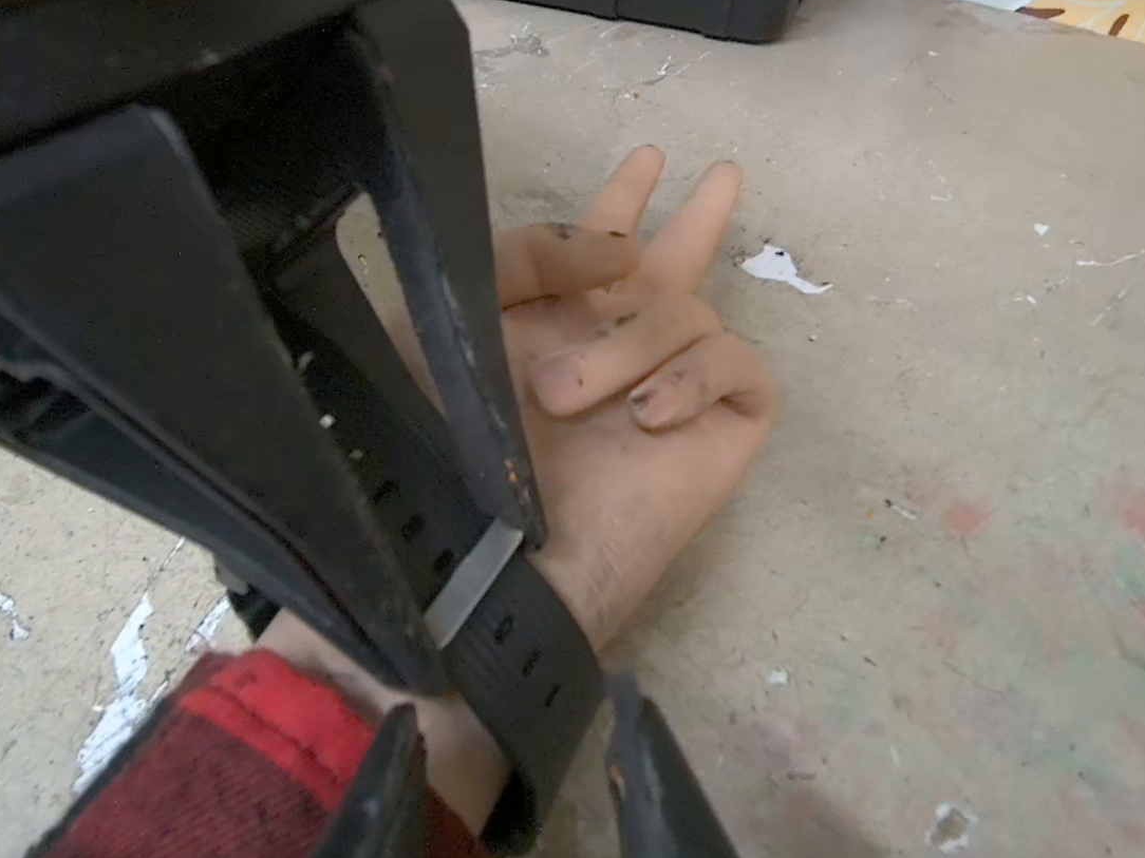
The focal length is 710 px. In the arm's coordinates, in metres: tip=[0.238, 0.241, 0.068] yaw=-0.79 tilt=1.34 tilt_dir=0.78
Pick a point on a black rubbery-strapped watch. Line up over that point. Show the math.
Black rubbery-strapped watch: at (514, 642)
Going straight down, the gripper lands at: (518, 740)
Gap right in the picture: about -0.001 m
Gap up in the picture: about 0.015 m
Picture right, in the arm's axes = (cos(yaw), sin(yaw)) = (cos(-0.79), sin(-0.79)) = (0.704, -0.710)
Picture up, in the arm's axes = (-sin(yaw), cos(yaw)) = (0.710, 0.704)
Move = gap right * picture right + gap up * picture up = -0.001 * (0.704, -0.710) + 0.015 * (0.710, 0.704) = (0.010, 0.011) m
New position = tip + move = (0.238, 0.241) + (0.010, 0.011) = (0.248, 0.252) m
Length of the move = sqrt(0.010^2 + 0.011^2) = 0.015 m
Already lined up (within 0.02 m)? 0.015 < 0.02, so yes
